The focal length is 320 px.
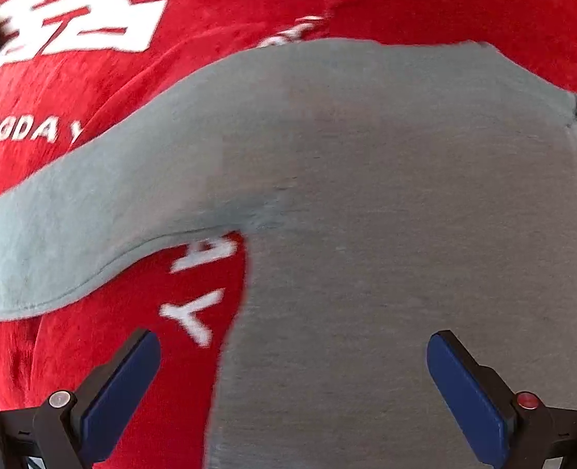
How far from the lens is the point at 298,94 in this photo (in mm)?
197

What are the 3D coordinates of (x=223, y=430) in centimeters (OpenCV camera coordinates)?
(-3.5, 10.6, 14.8)

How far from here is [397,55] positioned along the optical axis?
0.679 feet

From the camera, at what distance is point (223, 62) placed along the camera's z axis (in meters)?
0.209

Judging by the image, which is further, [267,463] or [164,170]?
[164,170]

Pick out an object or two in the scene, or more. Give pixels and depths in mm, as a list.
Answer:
- outstretched sleeve (46, 248): 197 mm

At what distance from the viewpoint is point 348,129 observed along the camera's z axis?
18.9cm

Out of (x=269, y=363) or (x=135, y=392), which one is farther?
(x=269, y=363)

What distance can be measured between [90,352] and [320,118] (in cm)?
21.9

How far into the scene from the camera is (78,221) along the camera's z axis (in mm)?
197

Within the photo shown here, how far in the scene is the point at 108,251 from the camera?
0.184 meters

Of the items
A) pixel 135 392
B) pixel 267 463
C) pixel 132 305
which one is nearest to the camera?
pixel 135 392

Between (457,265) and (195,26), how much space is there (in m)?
0.310

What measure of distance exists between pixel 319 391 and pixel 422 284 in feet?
0.262

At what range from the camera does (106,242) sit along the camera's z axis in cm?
18.7

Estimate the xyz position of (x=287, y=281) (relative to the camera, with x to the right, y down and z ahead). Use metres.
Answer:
(0.000, 0.025, 0.167)

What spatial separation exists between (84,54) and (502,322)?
46.0 centimetres

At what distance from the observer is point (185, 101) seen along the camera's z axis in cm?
20.5
